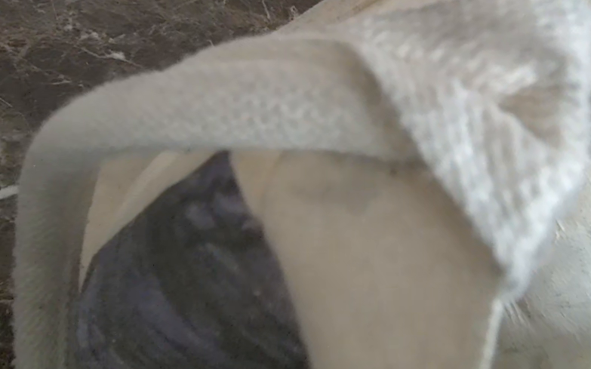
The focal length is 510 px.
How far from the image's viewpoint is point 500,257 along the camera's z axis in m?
0.052

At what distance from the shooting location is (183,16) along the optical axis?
0.401 metres

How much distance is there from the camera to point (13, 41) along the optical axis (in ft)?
1.090

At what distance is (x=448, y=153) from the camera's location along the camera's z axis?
53 mm

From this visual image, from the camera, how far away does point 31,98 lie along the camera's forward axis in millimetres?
326

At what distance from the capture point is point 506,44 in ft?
0.182

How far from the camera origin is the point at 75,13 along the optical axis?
0.358 metres
